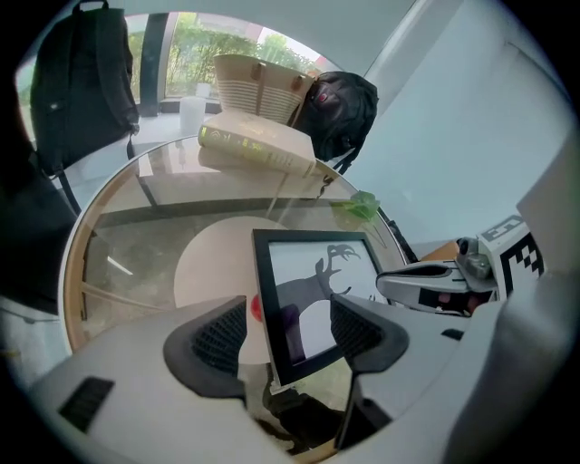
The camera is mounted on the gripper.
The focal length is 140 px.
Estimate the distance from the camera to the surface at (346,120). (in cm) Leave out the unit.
37.1
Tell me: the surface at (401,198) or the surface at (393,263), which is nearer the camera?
surface at (393,263)
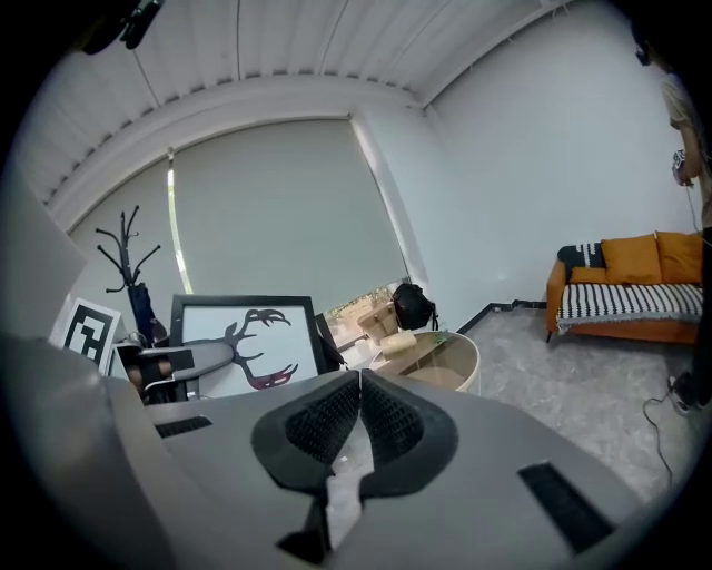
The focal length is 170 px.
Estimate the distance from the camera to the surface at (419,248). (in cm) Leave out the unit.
142.2
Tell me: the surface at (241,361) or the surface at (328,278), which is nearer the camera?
surface at (241,361)
